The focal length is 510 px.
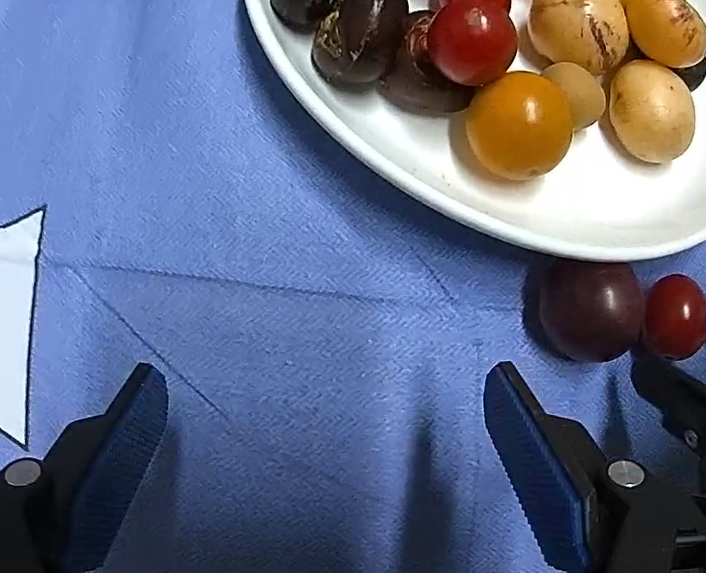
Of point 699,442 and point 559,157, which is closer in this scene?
point 699,442

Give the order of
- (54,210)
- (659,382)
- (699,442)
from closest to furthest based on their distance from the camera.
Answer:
1. (699,442)
2. (659,382)
3. (54,210)

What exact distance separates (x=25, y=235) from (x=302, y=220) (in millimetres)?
110

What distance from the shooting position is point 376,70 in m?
0.162

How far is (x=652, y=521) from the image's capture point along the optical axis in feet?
0.219

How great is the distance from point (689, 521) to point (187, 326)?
0.512 ft

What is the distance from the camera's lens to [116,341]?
0.166 meters

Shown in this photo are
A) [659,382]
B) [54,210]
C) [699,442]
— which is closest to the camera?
[699,442]

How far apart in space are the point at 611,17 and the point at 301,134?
0.135 metres

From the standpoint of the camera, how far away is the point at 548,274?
169 mm

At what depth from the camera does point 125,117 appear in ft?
0.598

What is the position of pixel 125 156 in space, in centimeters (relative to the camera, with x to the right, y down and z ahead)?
(-8.8, -4.9, 17.9)

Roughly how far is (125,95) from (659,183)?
9.07 inches

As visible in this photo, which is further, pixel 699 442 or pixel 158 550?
pixel 158 550

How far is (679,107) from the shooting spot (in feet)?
0.555

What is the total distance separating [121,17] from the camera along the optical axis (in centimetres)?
19.2

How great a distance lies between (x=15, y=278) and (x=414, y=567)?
181mm

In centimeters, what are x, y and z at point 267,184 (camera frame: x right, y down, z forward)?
(-3.1, -3.7, 18.2)

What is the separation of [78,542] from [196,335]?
106mm

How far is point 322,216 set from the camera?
18.2cm

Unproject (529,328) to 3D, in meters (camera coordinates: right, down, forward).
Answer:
(0.065, 0.016, 0.181)

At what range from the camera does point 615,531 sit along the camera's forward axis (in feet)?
0.228
